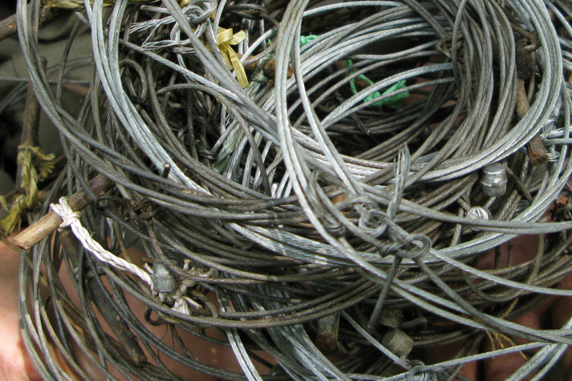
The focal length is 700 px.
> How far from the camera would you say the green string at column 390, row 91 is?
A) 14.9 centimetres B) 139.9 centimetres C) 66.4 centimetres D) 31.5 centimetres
D)
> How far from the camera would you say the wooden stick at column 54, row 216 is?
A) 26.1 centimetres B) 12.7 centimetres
A)
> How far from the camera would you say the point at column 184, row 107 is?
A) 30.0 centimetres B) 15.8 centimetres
A)
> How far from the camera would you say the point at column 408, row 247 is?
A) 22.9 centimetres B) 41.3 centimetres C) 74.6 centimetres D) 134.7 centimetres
A)
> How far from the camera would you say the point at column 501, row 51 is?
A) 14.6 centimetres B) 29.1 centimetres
B)
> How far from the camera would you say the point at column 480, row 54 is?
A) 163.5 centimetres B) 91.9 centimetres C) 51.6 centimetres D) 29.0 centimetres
D)
